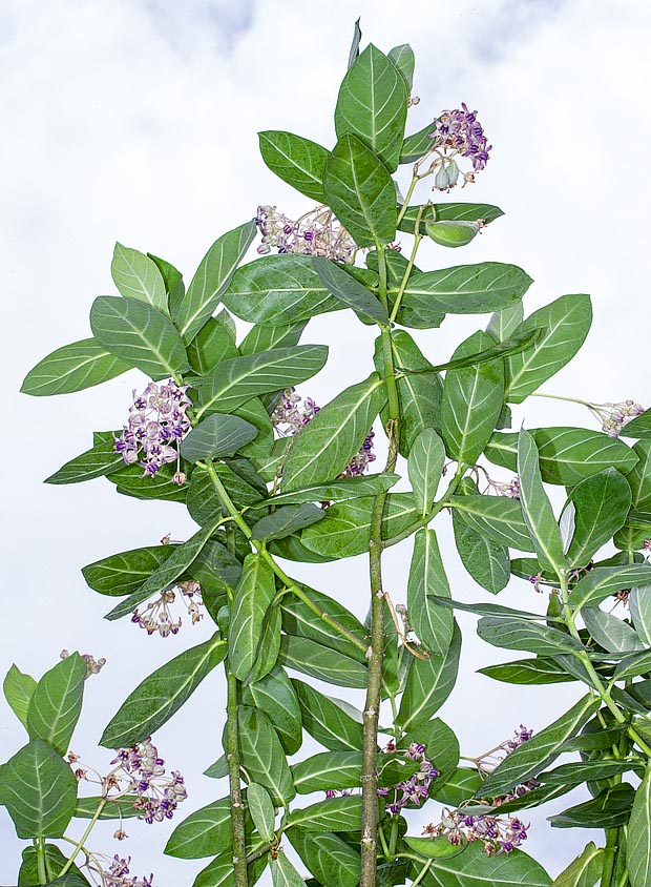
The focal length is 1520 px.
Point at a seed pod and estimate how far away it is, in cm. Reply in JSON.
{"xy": [453, 232], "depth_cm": 170.9}
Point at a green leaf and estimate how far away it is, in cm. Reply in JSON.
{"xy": [538, 507], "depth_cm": 160.6}
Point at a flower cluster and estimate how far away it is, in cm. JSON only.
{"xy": [480, 830], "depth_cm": 171.2}
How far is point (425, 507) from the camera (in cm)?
171.3
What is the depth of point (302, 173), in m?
1.772
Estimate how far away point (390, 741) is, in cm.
184.3
